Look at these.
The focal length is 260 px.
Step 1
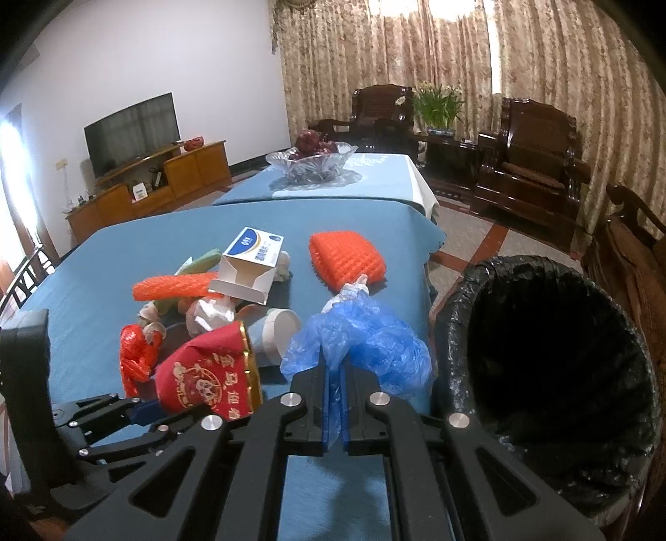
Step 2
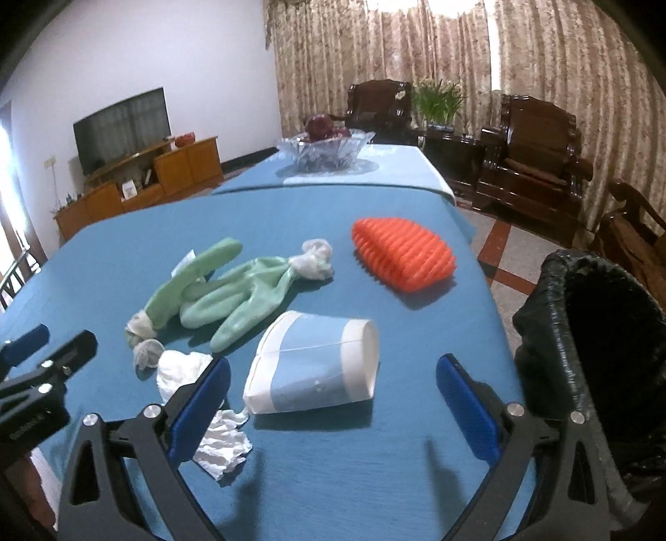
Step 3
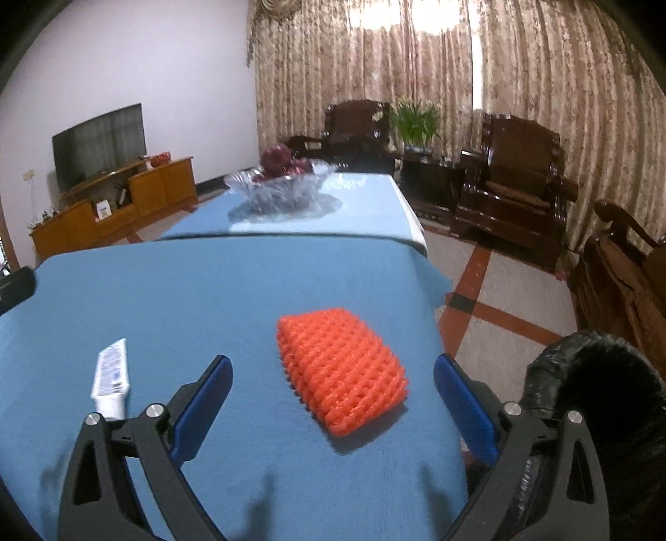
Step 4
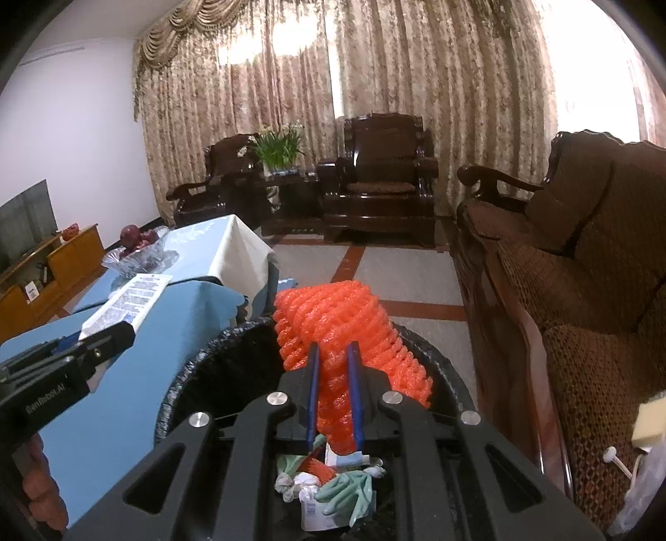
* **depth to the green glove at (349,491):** 11.2 inches
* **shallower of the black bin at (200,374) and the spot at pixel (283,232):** The black bin at (200,374)
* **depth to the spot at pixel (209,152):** 95.4 inches
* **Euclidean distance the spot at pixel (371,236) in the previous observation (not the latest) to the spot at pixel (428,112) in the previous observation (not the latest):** 68.5 inches
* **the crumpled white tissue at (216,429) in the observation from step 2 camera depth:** 4.6 inches
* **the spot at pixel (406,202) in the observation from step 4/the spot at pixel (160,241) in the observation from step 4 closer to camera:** The spot at pixel (160,241) in the observation from step 4
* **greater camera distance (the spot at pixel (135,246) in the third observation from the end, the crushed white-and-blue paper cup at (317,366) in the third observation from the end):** The spot at pixel (135,246) in the third observation from the end
